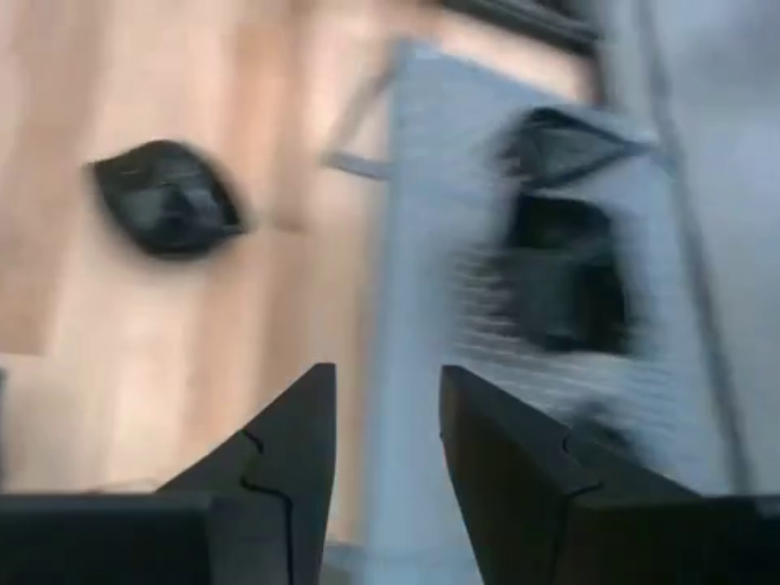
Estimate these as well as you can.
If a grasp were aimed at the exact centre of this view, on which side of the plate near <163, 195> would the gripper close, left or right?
right

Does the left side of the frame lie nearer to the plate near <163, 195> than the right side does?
yes

